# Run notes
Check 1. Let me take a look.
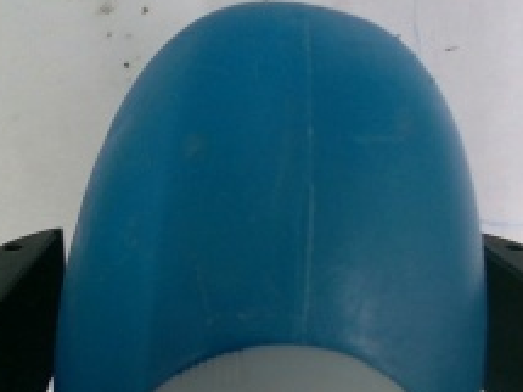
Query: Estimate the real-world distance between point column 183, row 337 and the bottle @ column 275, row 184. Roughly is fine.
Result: 2 cm.
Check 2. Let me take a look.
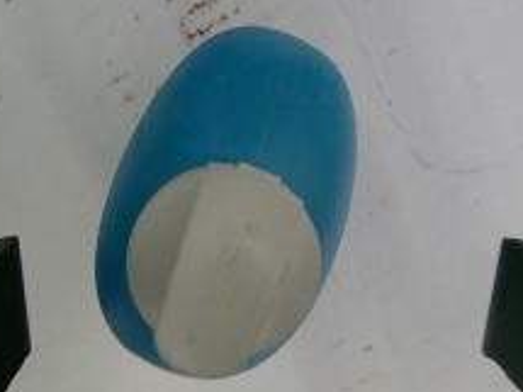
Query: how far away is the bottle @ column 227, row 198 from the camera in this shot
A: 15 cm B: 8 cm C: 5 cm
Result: B
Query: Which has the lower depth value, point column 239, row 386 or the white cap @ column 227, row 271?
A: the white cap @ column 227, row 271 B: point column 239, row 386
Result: A
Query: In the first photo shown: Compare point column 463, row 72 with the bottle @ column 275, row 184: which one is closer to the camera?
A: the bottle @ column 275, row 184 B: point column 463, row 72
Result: A
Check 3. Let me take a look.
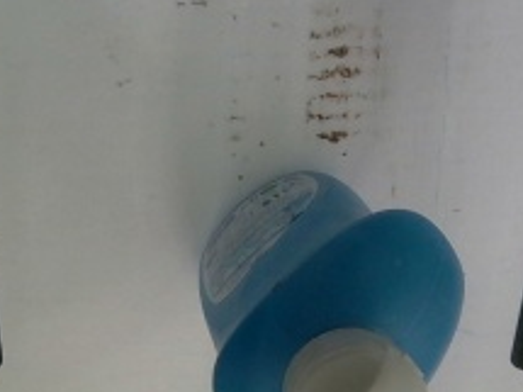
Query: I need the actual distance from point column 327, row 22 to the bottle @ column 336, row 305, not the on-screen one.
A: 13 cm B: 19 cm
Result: B
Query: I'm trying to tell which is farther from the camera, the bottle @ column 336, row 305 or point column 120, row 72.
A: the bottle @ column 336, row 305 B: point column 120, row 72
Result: B
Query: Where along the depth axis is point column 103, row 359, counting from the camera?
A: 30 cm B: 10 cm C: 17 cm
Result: A
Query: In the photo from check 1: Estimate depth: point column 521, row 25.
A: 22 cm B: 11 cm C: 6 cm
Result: A
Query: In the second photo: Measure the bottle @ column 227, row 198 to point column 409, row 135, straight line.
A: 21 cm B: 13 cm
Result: A
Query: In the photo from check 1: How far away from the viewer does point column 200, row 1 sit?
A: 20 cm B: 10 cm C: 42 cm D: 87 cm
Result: A
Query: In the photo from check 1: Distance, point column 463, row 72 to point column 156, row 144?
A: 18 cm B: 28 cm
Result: A
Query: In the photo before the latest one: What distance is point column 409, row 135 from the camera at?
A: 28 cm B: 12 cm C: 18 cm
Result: A
